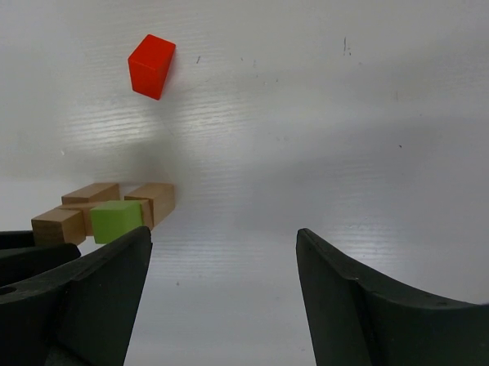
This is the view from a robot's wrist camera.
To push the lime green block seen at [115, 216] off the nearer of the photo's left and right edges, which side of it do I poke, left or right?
right

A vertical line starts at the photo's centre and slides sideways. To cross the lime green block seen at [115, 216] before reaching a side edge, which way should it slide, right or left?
left

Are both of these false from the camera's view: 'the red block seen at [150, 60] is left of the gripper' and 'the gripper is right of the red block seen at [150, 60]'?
no

